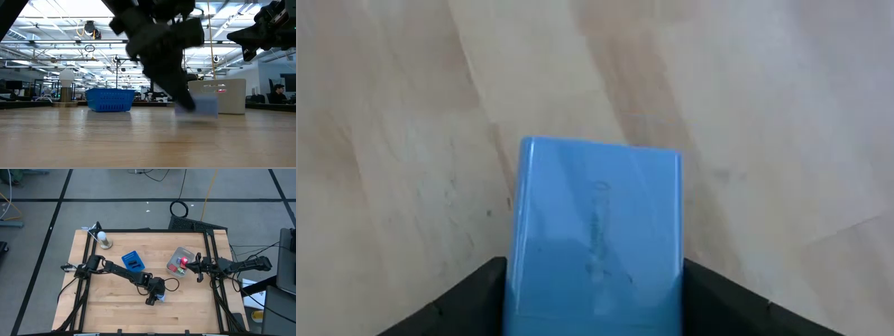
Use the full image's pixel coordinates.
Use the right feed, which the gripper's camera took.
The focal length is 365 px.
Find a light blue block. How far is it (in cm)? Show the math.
Location: (598, 253)
Opposite edges: (513, 246), (682, 256)
Span in pixels = sqrt((682 - 513)^2 + (256 - 246)^2) = 169 px
Real span ≈ 4.3 cm
Distance = focal length * real span / span in pixels = 365 * 4.3 / 169 = 9.3 cm
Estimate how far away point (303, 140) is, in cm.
12.2
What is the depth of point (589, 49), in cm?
14.2
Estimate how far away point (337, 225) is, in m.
0.117
